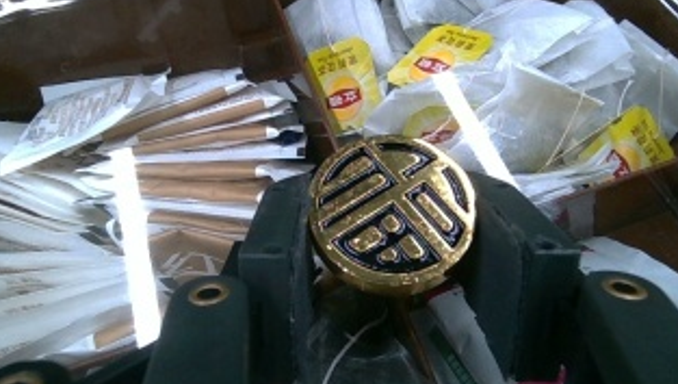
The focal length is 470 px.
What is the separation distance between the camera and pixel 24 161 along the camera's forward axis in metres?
0.138

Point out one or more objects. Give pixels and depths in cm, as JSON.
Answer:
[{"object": "lid knob", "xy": [390, 213], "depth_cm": 8.9}]

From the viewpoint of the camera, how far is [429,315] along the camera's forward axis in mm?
126

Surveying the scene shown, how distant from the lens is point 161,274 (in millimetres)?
117

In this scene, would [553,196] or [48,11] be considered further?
[48,11]

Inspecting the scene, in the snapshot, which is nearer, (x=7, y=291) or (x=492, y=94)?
(x=7, y=291)

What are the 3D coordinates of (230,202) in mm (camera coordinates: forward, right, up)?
(130, -30, -3)

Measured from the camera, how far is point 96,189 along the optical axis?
133mm

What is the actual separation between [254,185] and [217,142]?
25 mm

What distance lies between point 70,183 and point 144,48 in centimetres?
7.5

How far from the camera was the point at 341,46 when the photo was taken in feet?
0.555

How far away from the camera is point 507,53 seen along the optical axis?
0.143 meters

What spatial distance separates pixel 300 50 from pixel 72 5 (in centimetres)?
8.1

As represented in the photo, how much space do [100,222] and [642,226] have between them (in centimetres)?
17.8

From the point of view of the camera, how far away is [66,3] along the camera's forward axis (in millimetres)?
164

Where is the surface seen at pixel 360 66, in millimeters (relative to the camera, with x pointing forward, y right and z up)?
(165, 8, 44)

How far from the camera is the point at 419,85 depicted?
13.6cm

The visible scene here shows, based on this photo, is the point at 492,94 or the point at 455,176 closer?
the point at 455,176
